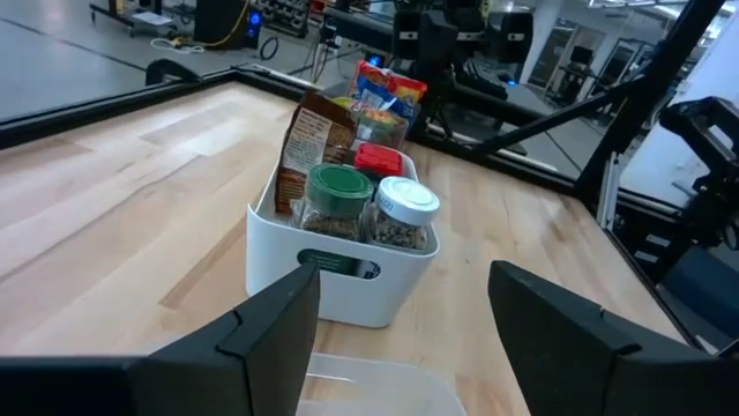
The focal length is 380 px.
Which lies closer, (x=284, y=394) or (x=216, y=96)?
(x=284, y=394)

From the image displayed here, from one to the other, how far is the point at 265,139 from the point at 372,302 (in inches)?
13.84

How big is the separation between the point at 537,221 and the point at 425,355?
1.218 ft

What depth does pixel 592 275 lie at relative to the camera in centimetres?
47.8

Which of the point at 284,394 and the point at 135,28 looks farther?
the point at 135,28

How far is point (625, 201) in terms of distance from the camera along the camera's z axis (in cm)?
73.0

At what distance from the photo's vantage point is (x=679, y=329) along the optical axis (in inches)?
16.76

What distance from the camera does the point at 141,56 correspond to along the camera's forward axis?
11.430 feet

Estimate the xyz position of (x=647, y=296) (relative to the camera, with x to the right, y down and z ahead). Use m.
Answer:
(0.350, 0.108, 0.472)

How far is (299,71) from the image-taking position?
4587 millimetres

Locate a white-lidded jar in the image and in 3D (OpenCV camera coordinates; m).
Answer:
(404, 208), at (0.021, -0.002, 0.244)

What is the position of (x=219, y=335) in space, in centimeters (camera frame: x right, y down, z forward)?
(-2.6, 2.1, 6.4)

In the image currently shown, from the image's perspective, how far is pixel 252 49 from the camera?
190.48 inches

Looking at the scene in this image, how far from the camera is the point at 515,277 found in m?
0.092

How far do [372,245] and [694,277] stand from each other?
1.544 m

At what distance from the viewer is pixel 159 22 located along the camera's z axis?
4135 mm

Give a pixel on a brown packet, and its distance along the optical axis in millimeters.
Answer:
(318,133), 375 millimeters

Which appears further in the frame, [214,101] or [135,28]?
[135,28]

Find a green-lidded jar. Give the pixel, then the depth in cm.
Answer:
(337, 191), 23.3 cm

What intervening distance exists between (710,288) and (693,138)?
3.085ft
